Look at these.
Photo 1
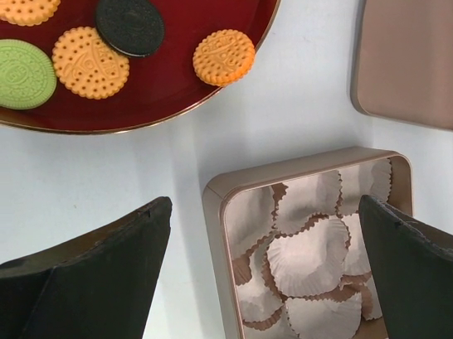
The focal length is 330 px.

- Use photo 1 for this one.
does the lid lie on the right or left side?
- right
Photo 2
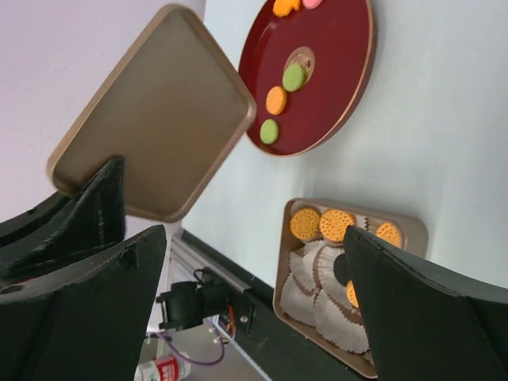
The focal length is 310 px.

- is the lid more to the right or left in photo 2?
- left
